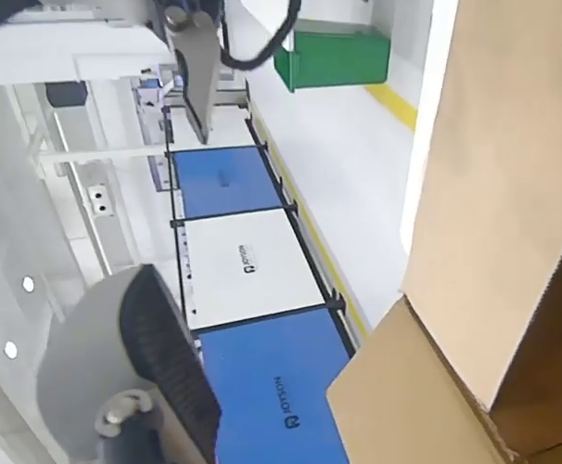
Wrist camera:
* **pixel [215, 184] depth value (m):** 4.59
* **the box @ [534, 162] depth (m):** 0.18
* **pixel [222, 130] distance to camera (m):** 5.51
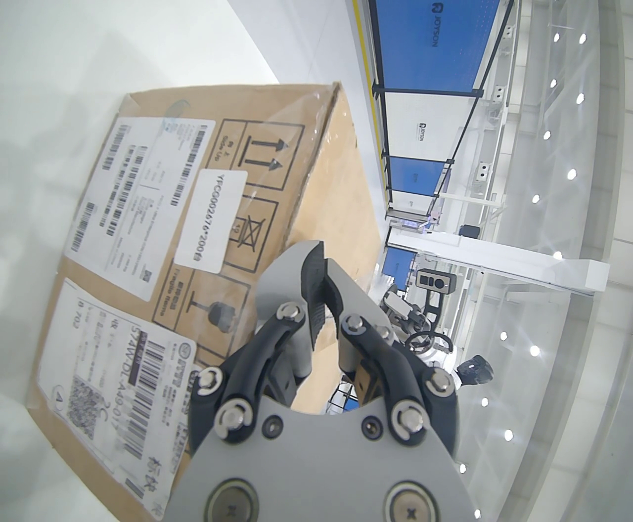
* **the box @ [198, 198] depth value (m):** 0.11
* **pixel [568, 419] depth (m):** 2.79
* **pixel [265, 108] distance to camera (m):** 0.12
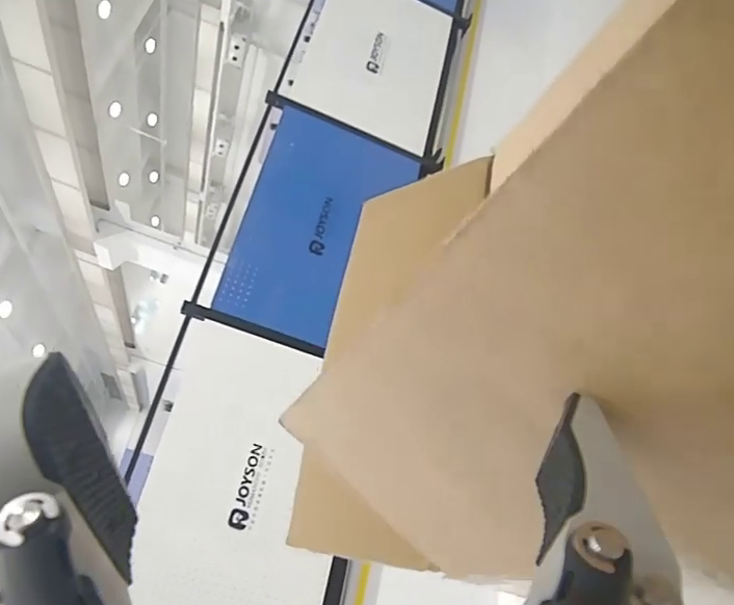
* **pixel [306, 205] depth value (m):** 2.88
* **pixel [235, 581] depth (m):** 2.02
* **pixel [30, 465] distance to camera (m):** 0.07
